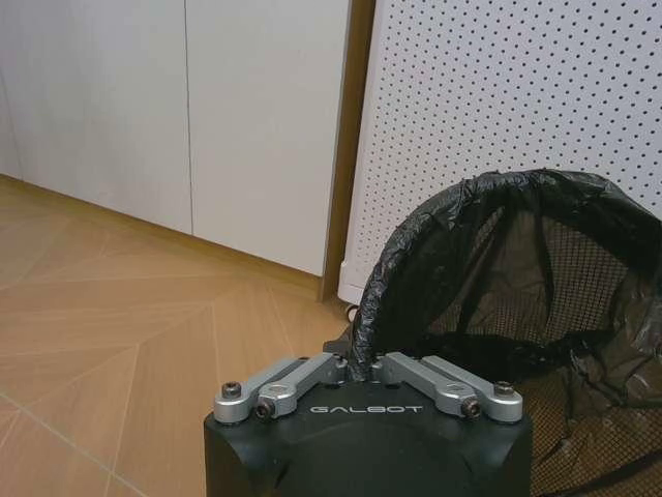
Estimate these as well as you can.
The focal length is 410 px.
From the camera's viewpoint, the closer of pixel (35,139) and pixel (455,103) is pixel (455,103).
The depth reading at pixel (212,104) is 36.0in.
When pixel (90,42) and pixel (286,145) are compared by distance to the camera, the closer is pixel (286,145).
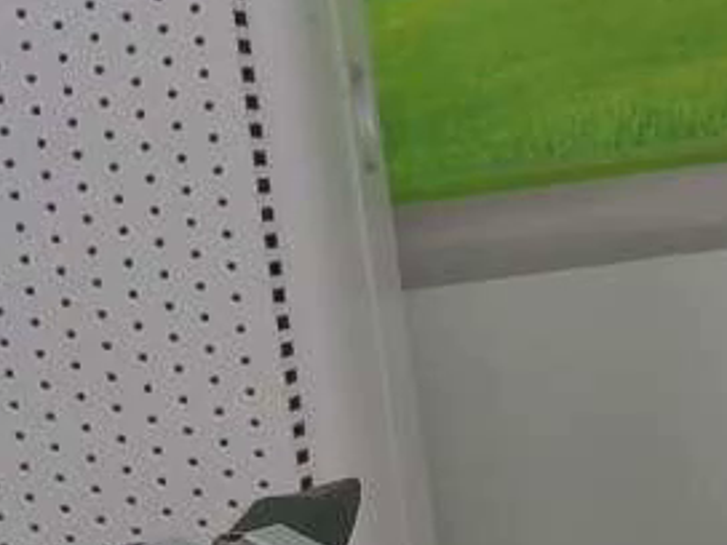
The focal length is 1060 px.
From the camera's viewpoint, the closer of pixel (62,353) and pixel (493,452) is pixel (62,353).
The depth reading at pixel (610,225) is 40.0in.
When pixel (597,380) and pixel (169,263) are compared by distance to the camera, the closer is pixel (169,263).
